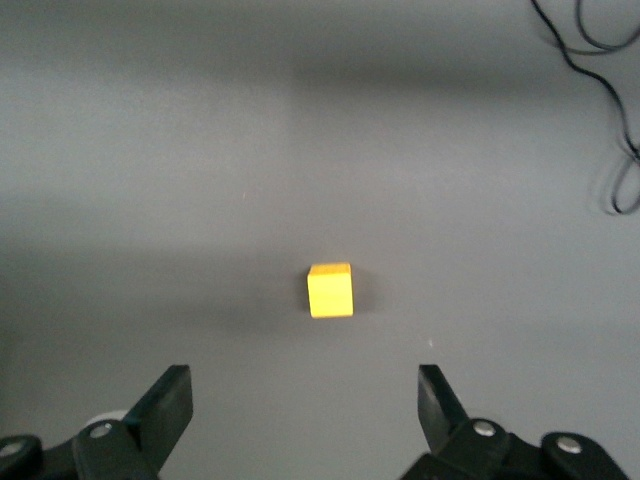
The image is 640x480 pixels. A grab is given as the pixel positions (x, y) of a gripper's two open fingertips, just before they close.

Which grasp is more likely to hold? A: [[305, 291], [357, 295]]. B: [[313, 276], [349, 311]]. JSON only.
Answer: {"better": "A", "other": "finger_hits_object"}

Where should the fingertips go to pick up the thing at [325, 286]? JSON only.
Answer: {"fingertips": [[302, 288], [359, 287]]}

